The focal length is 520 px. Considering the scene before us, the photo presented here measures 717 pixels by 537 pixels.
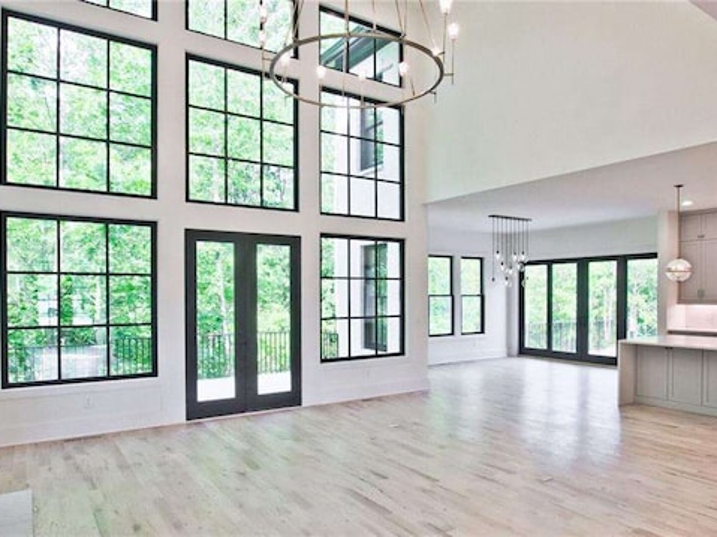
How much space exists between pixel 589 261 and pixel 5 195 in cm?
990

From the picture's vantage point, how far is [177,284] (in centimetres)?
595

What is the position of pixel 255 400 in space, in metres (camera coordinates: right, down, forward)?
(-1.28, 1.63, 6.44)

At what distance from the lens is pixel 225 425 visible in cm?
585

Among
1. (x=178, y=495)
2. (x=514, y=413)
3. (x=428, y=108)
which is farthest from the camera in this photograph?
(x=428, y=108)

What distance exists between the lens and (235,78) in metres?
6.55

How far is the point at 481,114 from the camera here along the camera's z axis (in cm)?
688

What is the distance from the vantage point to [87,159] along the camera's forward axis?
18.4 ft

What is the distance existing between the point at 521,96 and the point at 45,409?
6.28m

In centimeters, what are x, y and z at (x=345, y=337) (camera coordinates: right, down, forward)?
(-19, 96, 728)

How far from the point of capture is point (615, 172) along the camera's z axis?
5800 millimetres

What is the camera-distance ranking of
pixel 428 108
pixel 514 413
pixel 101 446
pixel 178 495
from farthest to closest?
1. pixel 428 108
2. pixel 514 413
3. pixel 101 446
4. pixel 178 495

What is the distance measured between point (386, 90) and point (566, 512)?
6.14 metres

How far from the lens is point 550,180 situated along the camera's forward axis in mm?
6152

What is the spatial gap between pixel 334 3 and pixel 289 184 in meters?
2.64

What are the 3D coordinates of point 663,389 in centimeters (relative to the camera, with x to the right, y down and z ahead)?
(394, 156, 669)

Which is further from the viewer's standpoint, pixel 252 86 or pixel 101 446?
pixel 252 86

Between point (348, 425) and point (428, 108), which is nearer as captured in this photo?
point (348, 425)

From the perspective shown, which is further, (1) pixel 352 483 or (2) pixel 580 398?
(2) pixel 580 398

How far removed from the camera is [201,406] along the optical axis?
6.11 metres

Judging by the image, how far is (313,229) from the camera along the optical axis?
697 centimetres

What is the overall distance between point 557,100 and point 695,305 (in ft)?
16.2

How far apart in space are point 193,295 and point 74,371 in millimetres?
1440
